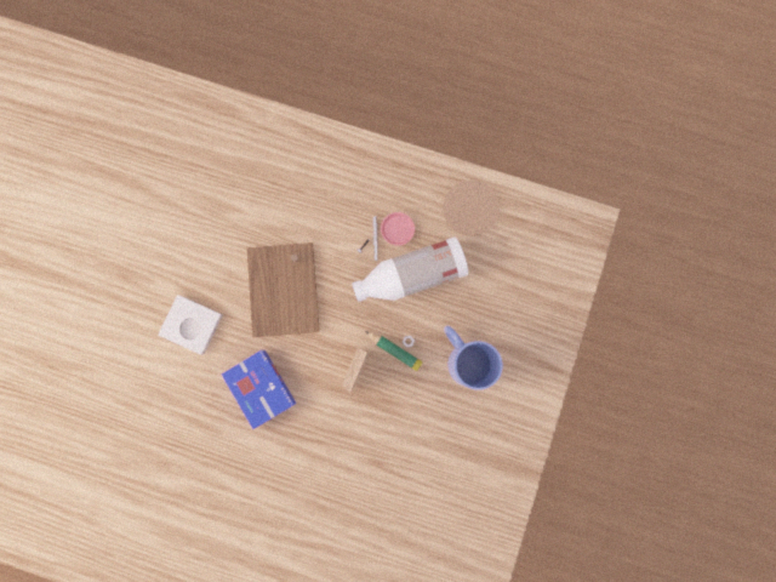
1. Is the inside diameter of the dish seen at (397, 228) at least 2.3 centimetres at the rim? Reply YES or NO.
YES.
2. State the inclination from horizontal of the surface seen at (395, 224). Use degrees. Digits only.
1
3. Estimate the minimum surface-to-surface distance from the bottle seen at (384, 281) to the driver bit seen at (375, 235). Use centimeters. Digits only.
1.6
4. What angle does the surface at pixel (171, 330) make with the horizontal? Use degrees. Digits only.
0
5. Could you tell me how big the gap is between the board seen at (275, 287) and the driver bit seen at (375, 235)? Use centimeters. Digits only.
9.3
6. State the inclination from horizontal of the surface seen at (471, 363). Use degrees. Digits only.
0
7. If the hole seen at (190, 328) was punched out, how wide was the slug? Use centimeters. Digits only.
3.4
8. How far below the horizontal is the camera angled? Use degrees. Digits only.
85
